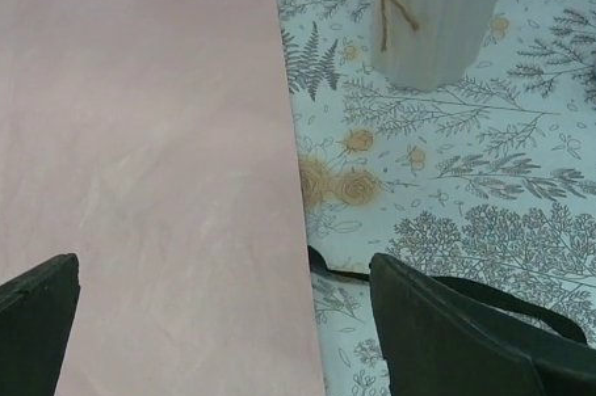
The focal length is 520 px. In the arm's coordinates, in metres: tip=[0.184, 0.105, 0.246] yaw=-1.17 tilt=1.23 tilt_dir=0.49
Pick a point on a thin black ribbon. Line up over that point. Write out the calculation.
Thin black ribbon: pixel (503, 295)
Spot straight below the gripper: (309, 336)
Error right in the picture ≈ 0.129 m
Error up in the picture ≈ 0.022 m
Picture right, in the arm's axes = (cos(yaw), sin(yaw)) = (cos(-1.17), sin(-1.17)) = (0.390, -0.921)
Picture up, in the arm's axes = (-sin(yaw), cos(yaw)) = (0.921, 0.390)
Move = error right × picture right + error up × picture up = 0.129 × (0.390, -0.921) + 0.022 × (0.921, 0.390) = (0.071, -0.110) m
New position = tip + move = (0.184, 0.105) + (0.071, -0.110) = (0.255, -0.005) m
Length of the move = √(0.071² + (-0.110)²) = 0.131 m
Already lined up (within 0.02 m)? 0.131 ≥ 0.02, so no
